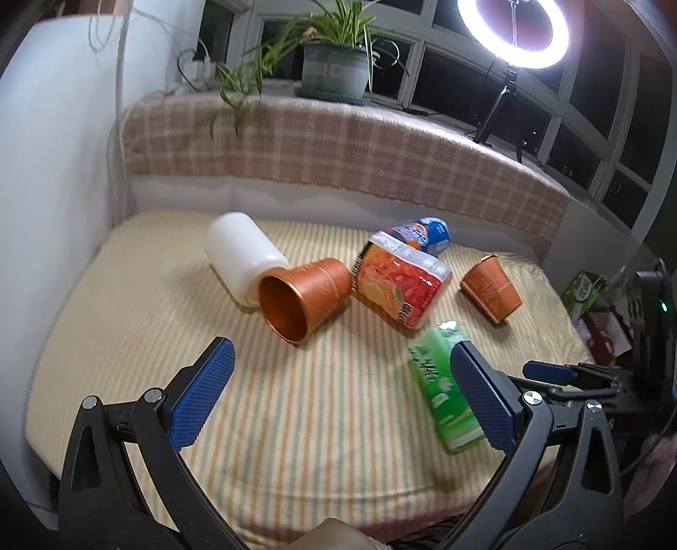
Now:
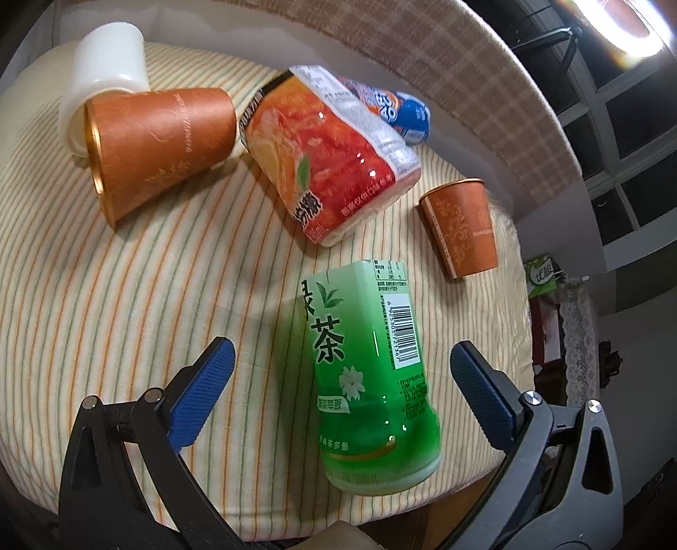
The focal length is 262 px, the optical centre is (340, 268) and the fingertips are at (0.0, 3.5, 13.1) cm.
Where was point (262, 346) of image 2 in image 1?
[399, 387]
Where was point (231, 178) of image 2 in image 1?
[351, 306]
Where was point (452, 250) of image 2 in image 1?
[489, 306]
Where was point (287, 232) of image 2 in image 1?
[393, 328]
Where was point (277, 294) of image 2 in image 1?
[399, 361]
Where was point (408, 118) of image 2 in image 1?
[435, 236]
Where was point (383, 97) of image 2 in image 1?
[416, 231]
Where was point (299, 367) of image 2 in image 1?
[419, 390]
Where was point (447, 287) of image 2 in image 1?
[496, 331]
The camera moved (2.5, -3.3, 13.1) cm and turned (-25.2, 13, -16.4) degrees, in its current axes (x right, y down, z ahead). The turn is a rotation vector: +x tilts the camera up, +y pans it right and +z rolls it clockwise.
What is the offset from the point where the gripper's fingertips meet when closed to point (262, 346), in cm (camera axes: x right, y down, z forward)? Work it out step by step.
Match in image 1: (399, 387)
Lens distortion: too large to triangulate
Estimated depth ≈ 13.6 cm
Right of the camera ≈ -4.3 cm
Down from the camera ≈ 4.3 cm
Offset = (right, down, depth) - fingertips = (-4.3, 4.3, 13.6) - (0.0, 3.5, 13.1) = (-4.3, 0.8, 0.5) cm
Between the fingers? maybe
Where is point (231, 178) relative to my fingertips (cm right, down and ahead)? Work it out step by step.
Match in image 1: (351, 306)
Lens distortion: too large to triangulate
Estimated depth ≈ 15.9 cm
Right of the camera ≈ -7.4 cm
Down from the camera ≈ -6.1 cm
Offset = (right, down, depth) - fingertips = (-7.4, -6.1, 15.9) - (0.0, 3.5, 13.1) = (-7.4, -9.6, 2.8) cm
Between the fingers? no
